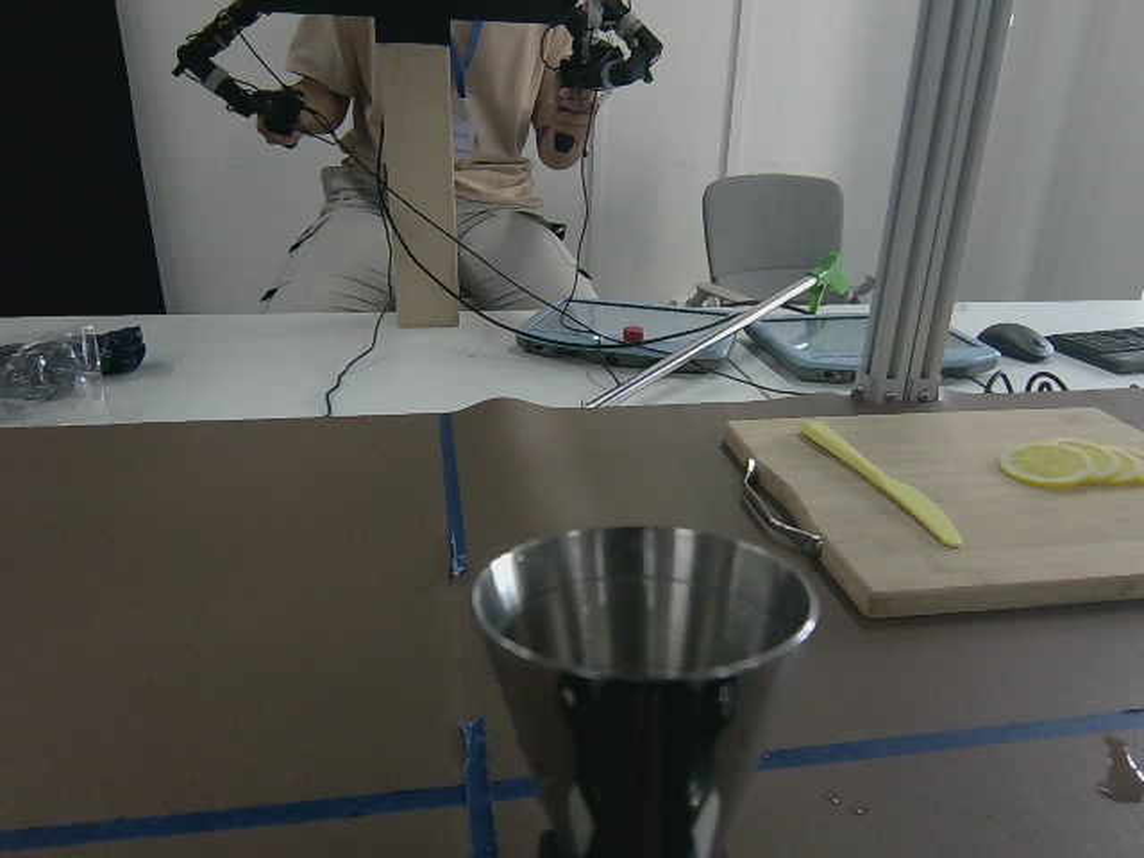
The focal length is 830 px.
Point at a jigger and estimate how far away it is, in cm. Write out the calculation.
Location: (662, 696)
Edge pixels: (503, 692), (778, 692)
Size in the image = 778 - 503 = 275 px
Actual size ≈ 6.5 cm
Depth = focal length × actual size / size in the image = 830 × 6.5 / 275 = 19.6 cm
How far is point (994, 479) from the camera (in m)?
0.56
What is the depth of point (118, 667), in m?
0.39
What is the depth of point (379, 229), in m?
1.50
